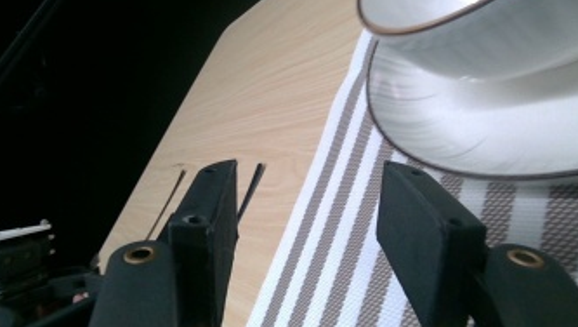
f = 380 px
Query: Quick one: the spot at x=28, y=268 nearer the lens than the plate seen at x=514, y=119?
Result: no
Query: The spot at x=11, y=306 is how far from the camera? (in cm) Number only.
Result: 36.2
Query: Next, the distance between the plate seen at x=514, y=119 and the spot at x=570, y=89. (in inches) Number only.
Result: 0.8
